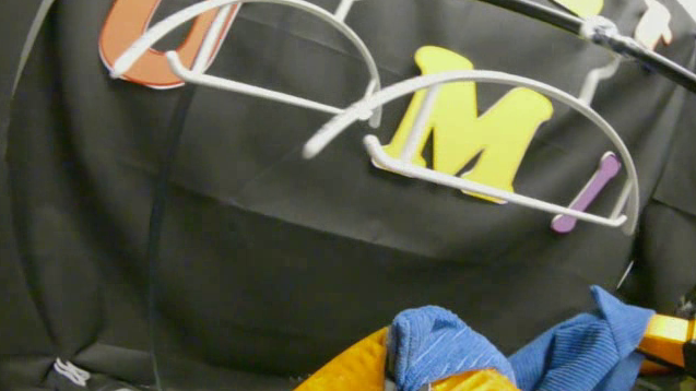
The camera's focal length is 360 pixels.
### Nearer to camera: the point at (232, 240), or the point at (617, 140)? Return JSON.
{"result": "point at (617, 140)"}

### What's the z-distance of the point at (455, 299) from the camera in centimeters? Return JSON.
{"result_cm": 74.4}

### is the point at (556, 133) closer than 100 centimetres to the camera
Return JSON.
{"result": true}

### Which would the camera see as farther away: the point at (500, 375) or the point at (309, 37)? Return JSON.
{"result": "point at (309, 37)"}

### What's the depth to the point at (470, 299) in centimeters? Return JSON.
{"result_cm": 75.1}

